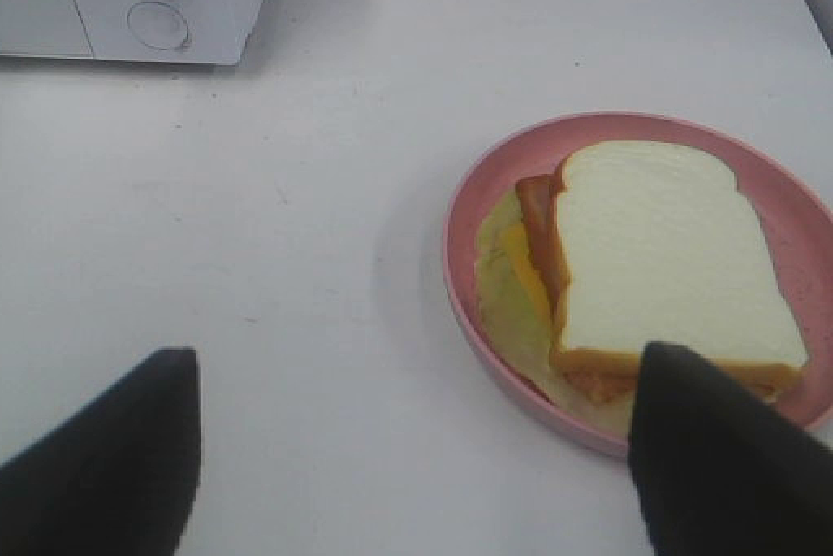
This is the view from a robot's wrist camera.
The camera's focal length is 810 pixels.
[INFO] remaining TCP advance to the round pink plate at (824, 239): 11.1 inches
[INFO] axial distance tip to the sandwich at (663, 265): 9.4 inches
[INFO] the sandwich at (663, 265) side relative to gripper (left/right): Right
